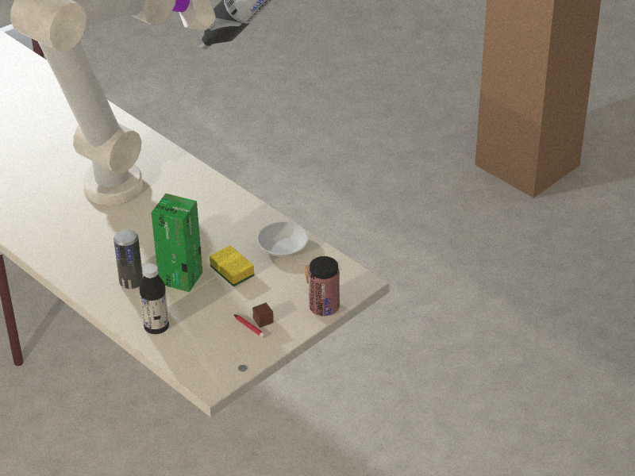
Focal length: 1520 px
the bowl at pixel <282, 238> distance to camera - 11.3 feet
the bottle at pixel <232, 13> range from camera - 12.0 feet
measured distance the bowl at pixel <282, 238> to the sponge at pixel <232, 266> - 0.6 feet
nearer item, point <252, 181> vs the sponge at pixel <232, 266> - the sponge at pixel <232, 266>
spatial distance point <252, 181> to the bottle at pixel <232, 13> - 4.9 feet
depth reading for point <525, 87> - 15.8 feet
